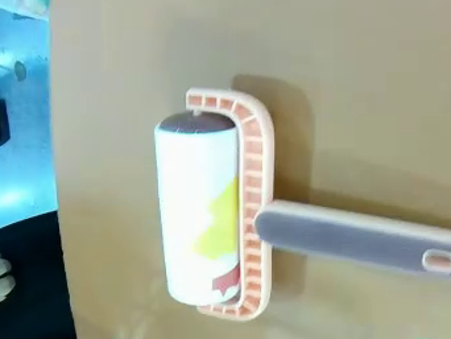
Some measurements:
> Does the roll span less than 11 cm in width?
Yes.
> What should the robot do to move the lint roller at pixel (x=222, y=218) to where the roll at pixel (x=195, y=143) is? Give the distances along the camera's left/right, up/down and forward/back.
1.1 cm to the left, 3.8 cm up, 2.3 cm back.
